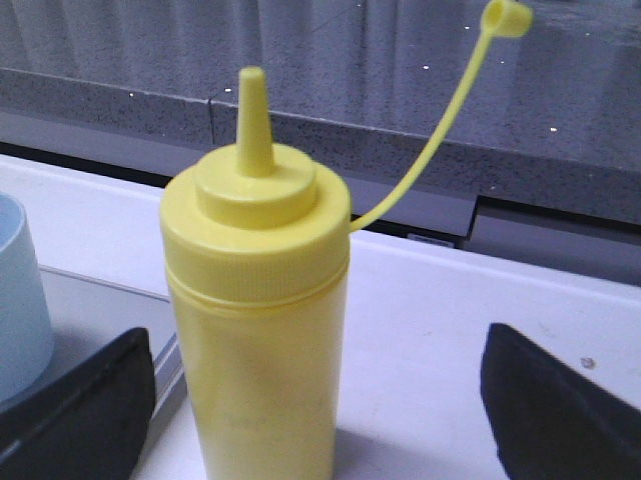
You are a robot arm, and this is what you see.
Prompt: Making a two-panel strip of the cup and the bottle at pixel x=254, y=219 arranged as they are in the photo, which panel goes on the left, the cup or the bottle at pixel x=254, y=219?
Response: The cup.

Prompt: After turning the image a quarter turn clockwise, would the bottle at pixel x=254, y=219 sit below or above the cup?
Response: Below.

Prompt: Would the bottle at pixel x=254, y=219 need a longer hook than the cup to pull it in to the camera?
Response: No.

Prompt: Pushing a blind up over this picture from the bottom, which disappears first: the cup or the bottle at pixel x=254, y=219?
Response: The cup.

